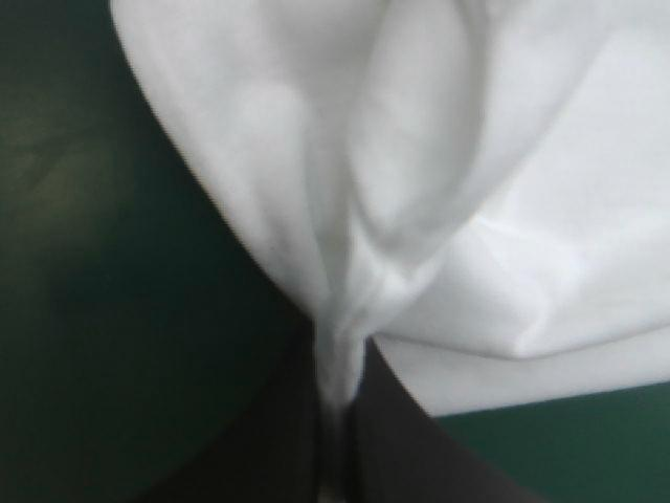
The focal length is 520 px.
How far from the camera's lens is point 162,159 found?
98 millimetres

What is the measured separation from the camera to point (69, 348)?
107mm

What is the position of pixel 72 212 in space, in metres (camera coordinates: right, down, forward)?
(-0.048, -0.002, 0.098)

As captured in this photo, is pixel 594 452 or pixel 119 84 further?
pixel 594 452

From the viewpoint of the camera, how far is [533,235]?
12.3 centimetres

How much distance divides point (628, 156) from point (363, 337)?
7.6cm

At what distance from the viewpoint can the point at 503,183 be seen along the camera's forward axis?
121 millimetres

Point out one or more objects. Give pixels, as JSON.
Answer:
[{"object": "T-shirt", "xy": [419, 157]}]

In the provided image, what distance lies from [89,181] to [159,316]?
0.031 metres

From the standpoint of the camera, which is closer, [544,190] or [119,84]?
[119,84]

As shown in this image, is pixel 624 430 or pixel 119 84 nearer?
pixel 119 84

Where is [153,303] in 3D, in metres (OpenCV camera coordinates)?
(-0.036, 0.016, 0.106)

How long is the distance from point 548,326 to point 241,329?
7.1 cm

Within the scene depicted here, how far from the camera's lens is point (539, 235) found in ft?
0.404

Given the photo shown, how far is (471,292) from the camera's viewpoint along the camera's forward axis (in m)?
0.118

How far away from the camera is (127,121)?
94 millimetres

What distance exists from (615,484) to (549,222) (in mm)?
76

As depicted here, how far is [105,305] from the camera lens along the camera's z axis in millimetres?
105
